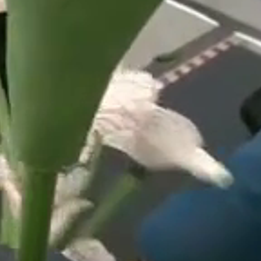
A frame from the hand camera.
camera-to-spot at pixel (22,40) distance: 78 millimetres
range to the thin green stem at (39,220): 93 millimetres
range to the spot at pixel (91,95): 84 millimetres
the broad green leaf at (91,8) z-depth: 74 millimetres
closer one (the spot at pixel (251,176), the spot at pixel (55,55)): the spot at pixel (55,55)
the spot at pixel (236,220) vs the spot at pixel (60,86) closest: the spot at pixel (60,86)
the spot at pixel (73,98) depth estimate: 83 millimetres
